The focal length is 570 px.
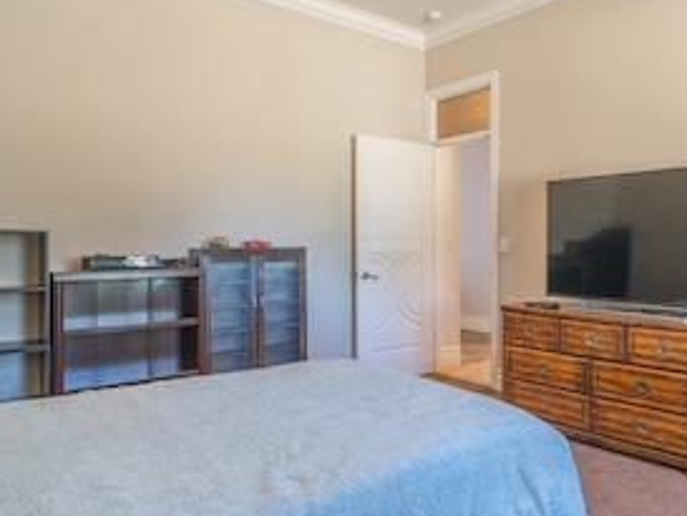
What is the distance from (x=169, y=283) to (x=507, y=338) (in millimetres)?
2207

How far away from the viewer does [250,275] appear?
4.24 metres

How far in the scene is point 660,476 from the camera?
8.15 ft

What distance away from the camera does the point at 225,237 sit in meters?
4.32

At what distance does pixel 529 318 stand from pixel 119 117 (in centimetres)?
281

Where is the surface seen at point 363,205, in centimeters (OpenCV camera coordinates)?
(24, -43, 475)

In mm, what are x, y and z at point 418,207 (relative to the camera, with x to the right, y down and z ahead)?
(721, -442, 4983)

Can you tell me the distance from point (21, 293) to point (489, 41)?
3.46 meters

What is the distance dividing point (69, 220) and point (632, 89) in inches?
137

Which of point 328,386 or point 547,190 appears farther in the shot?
point 547,190

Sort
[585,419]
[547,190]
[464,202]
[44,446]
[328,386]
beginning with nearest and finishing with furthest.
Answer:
[44,446]
[328,386]
[585,419]
[547,190]
[464,202]

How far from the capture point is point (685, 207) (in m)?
2.63

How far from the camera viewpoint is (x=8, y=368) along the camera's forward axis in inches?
149

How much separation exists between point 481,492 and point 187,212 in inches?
125

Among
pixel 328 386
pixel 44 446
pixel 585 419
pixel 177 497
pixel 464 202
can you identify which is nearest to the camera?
pixel 177 497

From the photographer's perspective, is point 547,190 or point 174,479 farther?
point 547,190

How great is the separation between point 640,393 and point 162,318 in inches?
117

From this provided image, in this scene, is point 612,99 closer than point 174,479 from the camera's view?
No

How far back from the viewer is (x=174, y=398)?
2199mm

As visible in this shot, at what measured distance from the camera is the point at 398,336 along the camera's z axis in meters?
4.92

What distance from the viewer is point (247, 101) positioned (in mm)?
4374

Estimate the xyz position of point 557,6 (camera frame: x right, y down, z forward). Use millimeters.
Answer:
(1518, -1778, 3720)

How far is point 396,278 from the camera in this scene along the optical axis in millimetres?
4902
